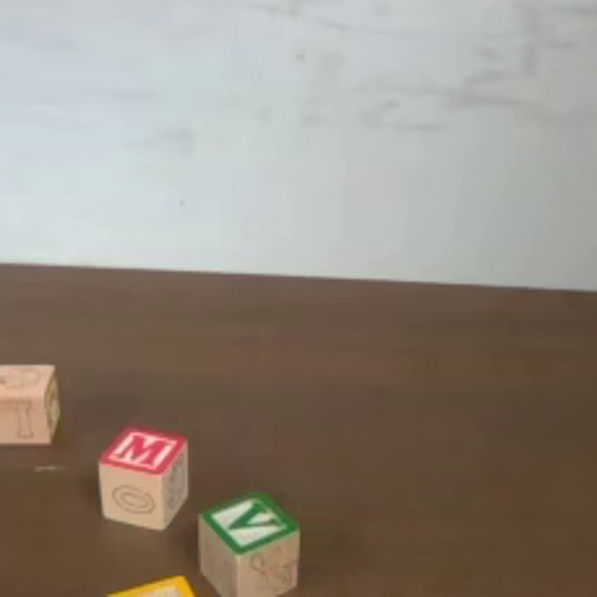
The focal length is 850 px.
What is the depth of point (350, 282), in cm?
61.6
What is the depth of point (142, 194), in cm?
59.8
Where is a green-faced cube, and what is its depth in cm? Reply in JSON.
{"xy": [248, 533], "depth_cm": 32.9}
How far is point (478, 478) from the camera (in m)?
0.417
